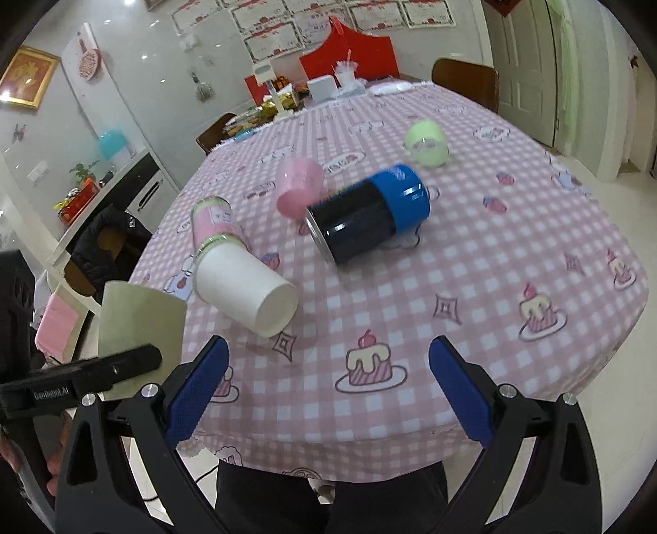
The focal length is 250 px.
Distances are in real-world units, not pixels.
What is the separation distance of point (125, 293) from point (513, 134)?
0.594 m

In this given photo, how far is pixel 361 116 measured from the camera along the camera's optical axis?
0.549m

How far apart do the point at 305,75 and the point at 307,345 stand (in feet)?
4.378

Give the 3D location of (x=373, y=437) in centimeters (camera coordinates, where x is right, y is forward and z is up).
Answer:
(3.2, 14.9, -12.1)

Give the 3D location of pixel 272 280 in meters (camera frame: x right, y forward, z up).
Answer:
(-0.045, 0.205, -0.011)

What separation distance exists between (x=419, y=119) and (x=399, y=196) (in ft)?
1.219

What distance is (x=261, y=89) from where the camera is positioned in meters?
0.954

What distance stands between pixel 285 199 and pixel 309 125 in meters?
0.432

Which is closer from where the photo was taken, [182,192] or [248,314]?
[248,314]

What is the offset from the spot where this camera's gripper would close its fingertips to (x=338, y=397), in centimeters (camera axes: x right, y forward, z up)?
(0.7, 4.7, -6.3)

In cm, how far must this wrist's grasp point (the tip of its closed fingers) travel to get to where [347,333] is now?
8.4

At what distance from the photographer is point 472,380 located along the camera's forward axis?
73 mm

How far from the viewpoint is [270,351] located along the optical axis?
22.0 cm

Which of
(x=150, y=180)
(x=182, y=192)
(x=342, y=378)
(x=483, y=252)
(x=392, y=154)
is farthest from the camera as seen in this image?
(x=150, y=180)

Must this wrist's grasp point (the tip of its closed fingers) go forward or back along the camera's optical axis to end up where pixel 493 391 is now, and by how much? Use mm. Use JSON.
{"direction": "back", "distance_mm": 64}

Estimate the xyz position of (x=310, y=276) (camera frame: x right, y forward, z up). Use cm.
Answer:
(-1.8, 26.4, -0.9)

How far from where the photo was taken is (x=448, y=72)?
687 mm

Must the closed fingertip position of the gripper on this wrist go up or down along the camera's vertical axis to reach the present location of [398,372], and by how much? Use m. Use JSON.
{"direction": "down", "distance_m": 0.042}

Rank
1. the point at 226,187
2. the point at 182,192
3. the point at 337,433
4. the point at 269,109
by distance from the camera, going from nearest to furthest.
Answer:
1. the point at 337,433
2. the point at 226,187
3. the point at 182,192
4. the point at 269,109

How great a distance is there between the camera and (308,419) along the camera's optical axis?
0.170 meters

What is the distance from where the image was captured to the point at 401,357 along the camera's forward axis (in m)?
0.181

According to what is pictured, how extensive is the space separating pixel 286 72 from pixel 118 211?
1065 millimetres

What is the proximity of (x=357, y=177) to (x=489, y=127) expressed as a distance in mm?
304

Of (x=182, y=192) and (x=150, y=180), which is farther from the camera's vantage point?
(x=150, y=180)

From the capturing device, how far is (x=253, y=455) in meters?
0.304

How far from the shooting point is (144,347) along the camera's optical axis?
0.430ft
